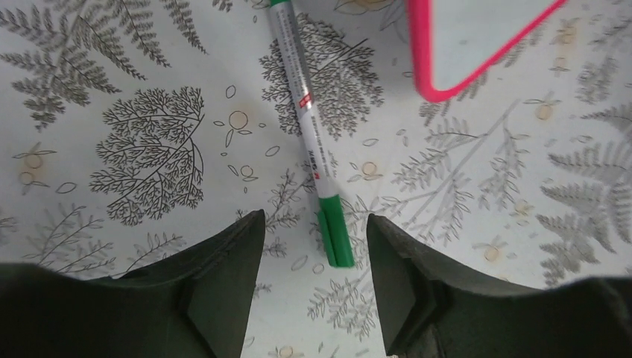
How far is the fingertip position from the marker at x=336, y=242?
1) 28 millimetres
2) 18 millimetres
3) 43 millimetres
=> 1)
